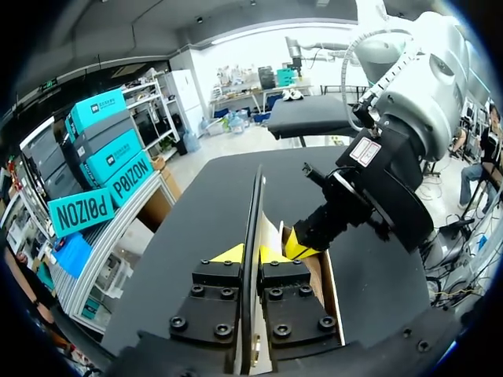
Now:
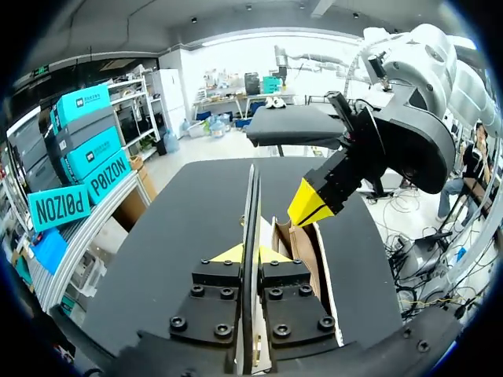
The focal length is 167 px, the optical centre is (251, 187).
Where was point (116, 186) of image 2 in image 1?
[139, 187]
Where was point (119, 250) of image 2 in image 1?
[145, 251]
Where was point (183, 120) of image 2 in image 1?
[201, 119]
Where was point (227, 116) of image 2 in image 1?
[245, 112]
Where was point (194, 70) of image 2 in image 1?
[206, 69]
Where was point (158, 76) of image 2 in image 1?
[171, 78]
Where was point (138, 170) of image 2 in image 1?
[161, 170]
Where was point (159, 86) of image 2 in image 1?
[173, 87]
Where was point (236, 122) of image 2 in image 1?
[255, 117]
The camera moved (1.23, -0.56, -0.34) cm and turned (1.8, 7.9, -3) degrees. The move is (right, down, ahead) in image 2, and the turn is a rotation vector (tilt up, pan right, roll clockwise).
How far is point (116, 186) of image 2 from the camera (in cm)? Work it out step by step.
In image 1: (139, 187)
Lens distortion: too large to triangulate
Depth ≈ 70.6 cm
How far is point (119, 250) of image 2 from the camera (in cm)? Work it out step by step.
In image 1: (145, 251)
Lens distortion: too large to triangulate
Depth ≈ 34.9 cm
